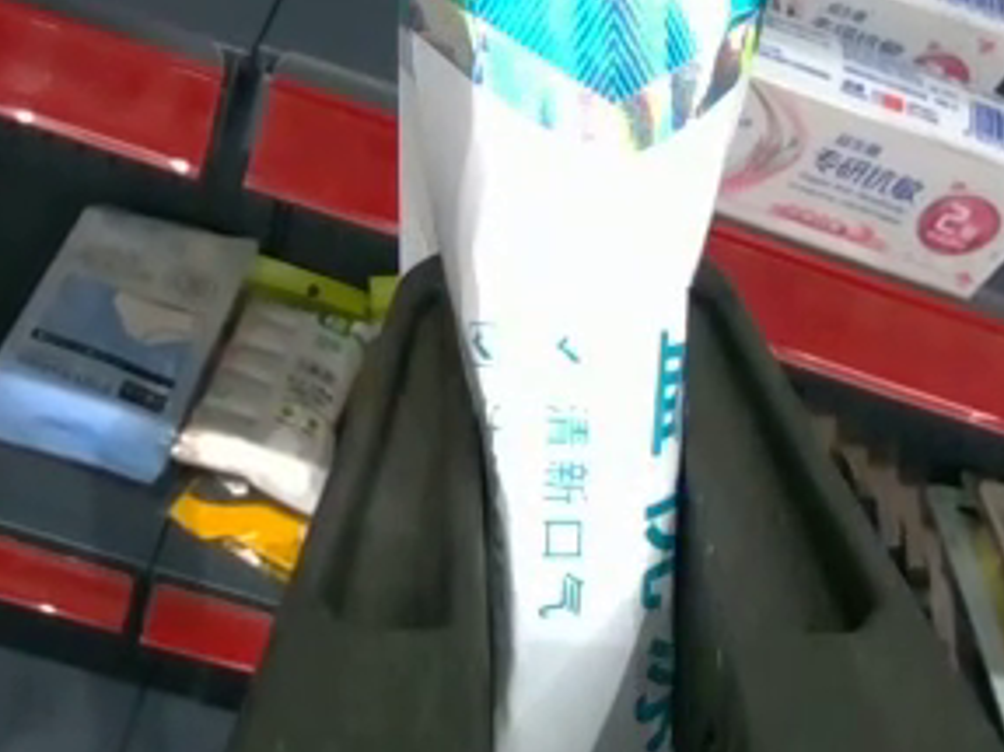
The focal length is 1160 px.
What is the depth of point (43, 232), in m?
0.857
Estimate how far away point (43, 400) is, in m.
0.736
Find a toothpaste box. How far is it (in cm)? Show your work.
Pixel: (897, 169)
Edge pixels: (868, 263), (928, 76)
Size in the image = sqrt((928 - 868)^2 + (263 - 76)^2) = 196 px
Real size: about 6.8 cm
Depth = focal length * real size / size in the image = 1160 * 6.8 / 196 = 40.2 cm
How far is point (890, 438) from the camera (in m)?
0.905
